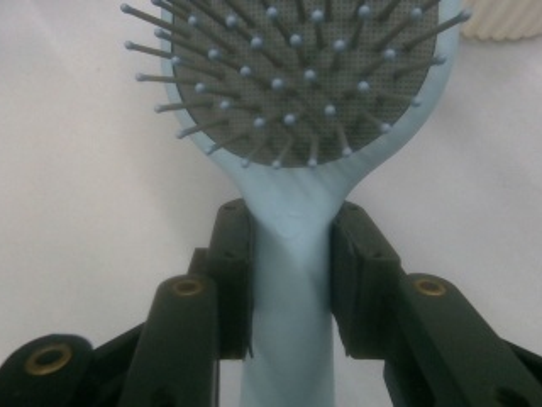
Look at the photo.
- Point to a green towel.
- This image doesn't seem to have a green towel in it.
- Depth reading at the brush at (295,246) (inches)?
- 3.5 inches
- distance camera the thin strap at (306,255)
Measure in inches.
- This photo doesn't show any thin strap.
